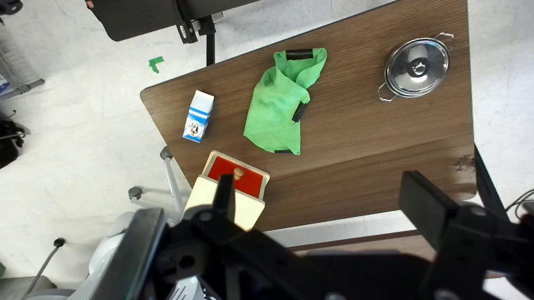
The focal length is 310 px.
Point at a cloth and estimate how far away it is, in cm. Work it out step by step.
Location: (271, 129)
Opposite edges: (254, 88), (307, 102)
Apparent span = √((307 − 254)² + (102 − 88)²) = 55 px
True span ≈ 10.9 cm
Depth = focal length × true span ÷ apparent span = 310 × 10.9 ÷ 55 = 61.4 cm
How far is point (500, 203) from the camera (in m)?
0.603
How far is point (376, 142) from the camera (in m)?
0.634
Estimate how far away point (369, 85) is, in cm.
57.7
